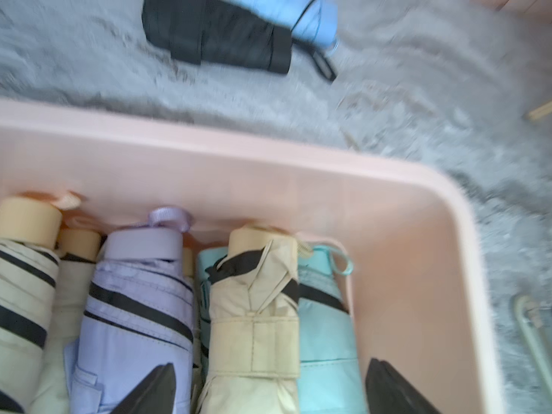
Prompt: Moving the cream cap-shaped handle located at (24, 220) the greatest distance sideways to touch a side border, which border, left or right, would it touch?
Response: Right.

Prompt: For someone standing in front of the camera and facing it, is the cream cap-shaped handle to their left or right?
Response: Right.

